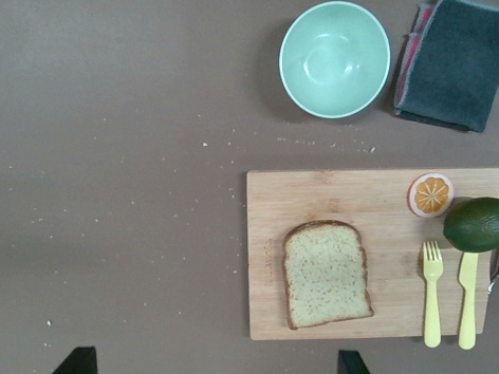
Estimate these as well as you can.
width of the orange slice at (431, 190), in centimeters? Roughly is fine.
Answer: 6 centimeters
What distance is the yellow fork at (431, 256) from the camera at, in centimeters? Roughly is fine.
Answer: 53 centimeters
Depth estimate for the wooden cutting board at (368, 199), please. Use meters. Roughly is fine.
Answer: 0.52 meters
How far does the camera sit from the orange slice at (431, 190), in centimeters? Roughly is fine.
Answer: 51 centimeters
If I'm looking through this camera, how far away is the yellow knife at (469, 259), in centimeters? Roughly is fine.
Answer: 54 centimeters
